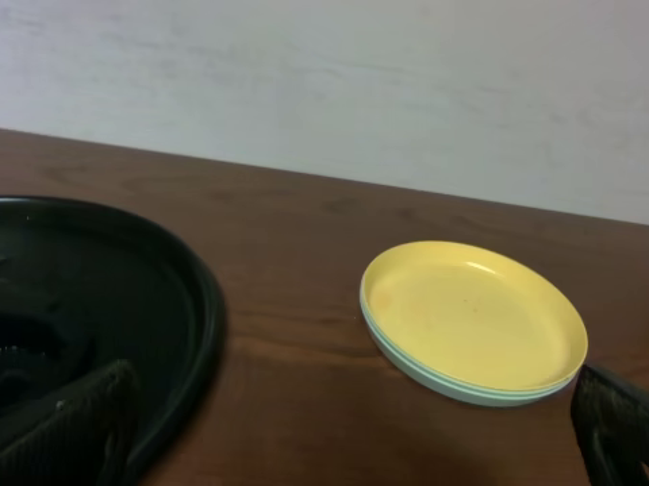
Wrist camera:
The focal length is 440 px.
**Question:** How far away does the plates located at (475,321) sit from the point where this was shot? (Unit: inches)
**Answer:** 14.5in

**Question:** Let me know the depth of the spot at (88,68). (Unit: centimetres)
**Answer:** 55.5cm

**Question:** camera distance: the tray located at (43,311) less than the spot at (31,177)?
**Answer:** Yep

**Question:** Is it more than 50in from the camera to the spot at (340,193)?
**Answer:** Nope

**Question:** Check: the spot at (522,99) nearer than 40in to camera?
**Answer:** Yep

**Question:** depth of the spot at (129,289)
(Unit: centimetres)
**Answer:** 36.1cm

